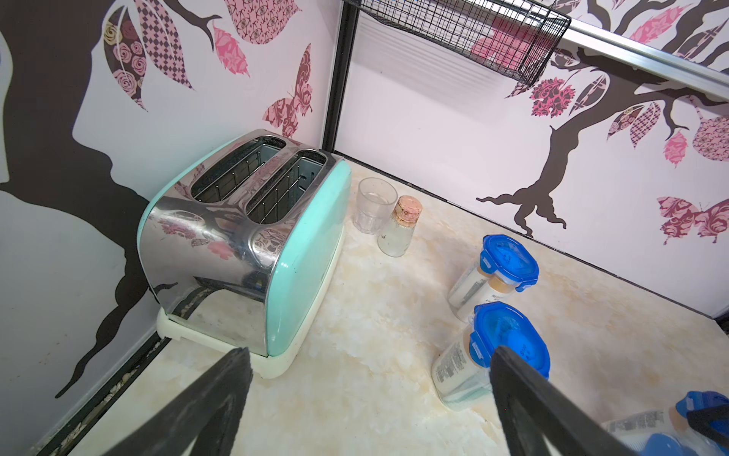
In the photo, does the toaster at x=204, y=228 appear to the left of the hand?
yes
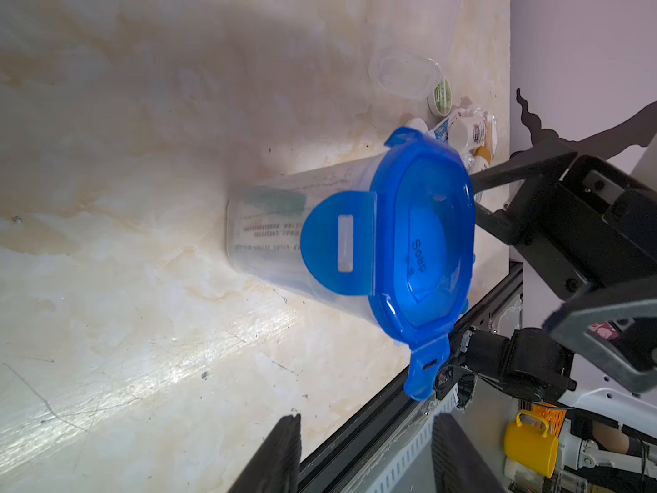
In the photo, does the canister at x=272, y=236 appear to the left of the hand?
yes
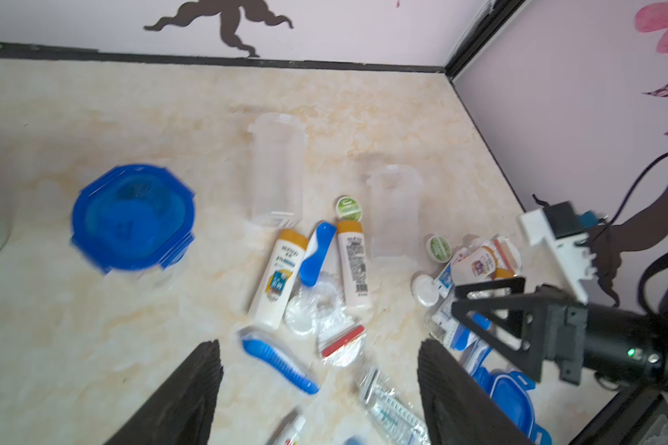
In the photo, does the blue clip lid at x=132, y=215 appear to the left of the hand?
yes
